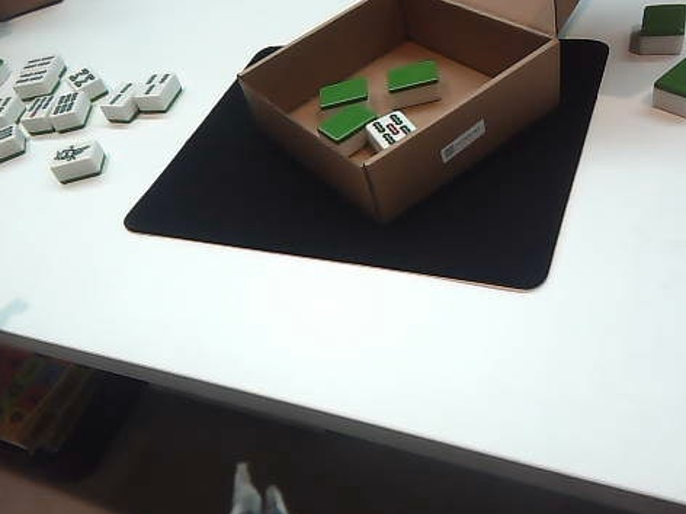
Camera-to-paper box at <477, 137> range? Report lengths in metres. 0.504 m.
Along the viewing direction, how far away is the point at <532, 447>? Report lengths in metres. 0.359 m.
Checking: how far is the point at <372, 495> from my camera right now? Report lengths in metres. 1.192 m.
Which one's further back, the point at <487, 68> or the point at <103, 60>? The point at <103, 60>.
